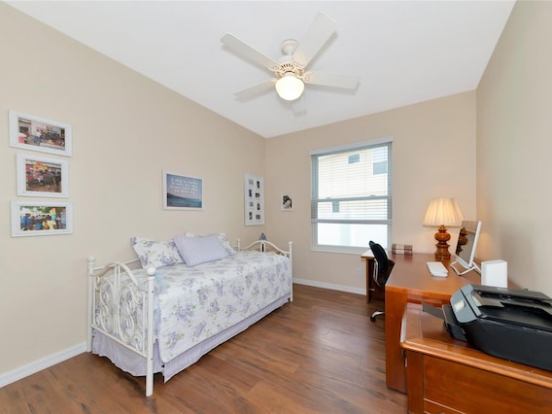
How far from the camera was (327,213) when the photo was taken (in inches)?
140

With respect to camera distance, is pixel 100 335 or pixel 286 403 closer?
pixel 286 403

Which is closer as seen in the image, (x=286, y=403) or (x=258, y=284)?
(x=286, y=403)

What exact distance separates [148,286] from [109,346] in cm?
85

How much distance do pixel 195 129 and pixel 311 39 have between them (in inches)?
77.8

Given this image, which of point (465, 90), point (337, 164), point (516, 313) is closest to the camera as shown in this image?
point (516, 313)

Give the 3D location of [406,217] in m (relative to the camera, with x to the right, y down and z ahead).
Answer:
(1.78, 0.14, 2.88)

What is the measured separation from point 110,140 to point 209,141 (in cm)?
120

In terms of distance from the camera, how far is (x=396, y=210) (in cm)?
295

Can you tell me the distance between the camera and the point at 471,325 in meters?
0.74

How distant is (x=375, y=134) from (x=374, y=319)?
95.2 inches

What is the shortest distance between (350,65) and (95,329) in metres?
3.34

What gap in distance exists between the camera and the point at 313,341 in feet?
6.75

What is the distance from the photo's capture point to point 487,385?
2.23 ft

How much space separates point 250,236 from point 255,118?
1910mm

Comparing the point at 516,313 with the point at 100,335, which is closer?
the point at 516,313

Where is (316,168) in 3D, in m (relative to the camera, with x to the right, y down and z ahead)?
(0.70, -0.64, 3.65)

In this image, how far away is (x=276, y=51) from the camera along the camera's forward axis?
1985mm

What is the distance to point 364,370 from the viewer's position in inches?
65.0

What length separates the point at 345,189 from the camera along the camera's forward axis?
3.39 meters

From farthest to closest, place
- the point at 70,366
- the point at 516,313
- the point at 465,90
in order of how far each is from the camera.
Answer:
the point at 465,90 → the point at 70,366 → the point at 516,313

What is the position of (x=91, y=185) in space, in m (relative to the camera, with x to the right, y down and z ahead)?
(-1.62, -0.19, 2.08)

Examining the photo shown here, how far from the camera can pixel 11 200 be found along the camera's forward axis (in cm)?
170
